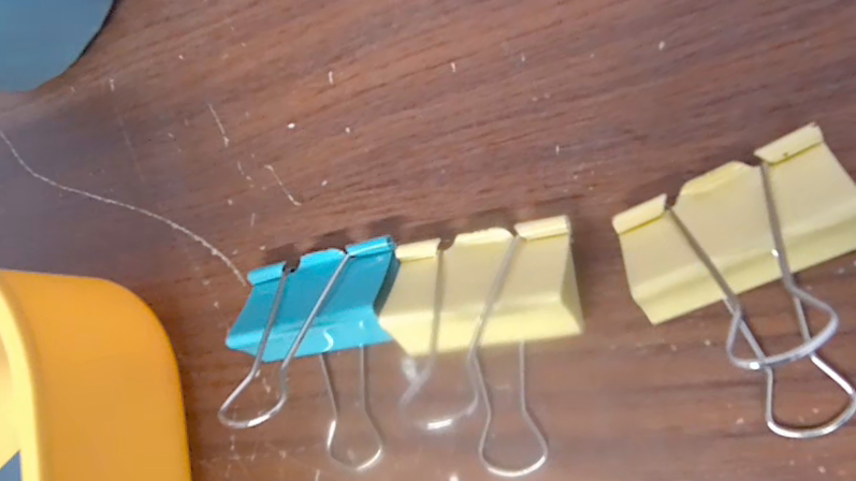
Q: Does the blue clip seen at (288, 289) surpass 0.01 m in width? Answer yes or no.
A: Yes.
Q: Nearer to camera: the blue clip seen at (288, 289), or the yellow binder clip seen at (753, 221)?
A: The yellow binder clip.
